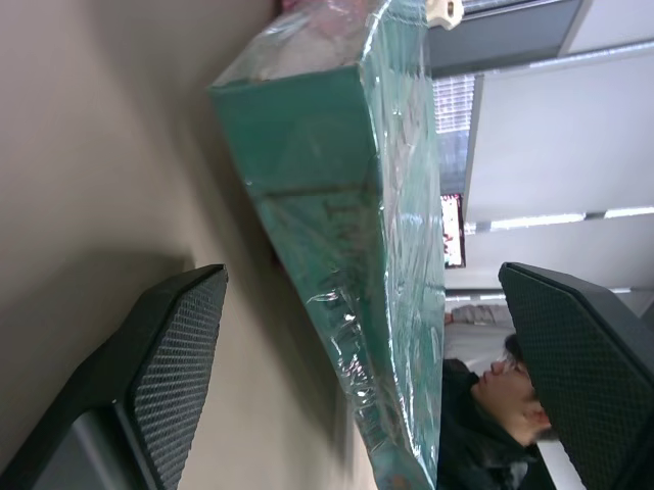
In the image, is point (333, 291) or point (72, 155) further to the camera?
point (333, 291)

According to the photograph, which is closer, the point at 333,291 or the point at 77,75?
the point at 77,75

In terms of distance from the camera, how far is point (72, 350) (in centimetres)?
6.9

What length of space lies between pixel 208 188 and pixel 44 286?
5.1 cm

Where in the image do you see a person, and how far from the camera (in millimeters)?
[491, 409], 918 millimeters

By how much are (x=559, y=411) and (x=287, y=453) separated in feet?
0.373

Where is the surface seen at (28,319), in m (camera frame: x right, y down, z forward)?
(-0.047, 0.011, 0.062)

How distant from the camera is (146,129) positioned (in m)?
0.087

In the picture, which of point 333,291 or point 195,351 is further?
point 333,291

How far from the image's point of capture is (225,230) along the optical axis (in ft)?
0.383

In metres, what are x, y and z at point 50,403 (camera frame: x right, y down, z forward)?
(-0.043, 0.025, 0.063)

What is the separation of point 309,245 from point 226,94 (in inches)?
1.48

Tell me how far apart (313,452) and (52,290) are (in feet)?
0.521

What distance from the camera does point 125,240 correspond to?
0.080 m

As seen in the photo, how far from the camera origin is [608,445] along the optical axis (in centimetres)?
6.3

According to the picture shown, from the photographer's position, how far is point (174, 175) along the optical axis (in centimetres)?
9.5

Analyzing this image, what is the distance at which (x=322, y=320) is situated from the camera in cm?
11.3

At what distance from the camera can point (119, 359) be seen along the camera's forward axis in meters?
0.061
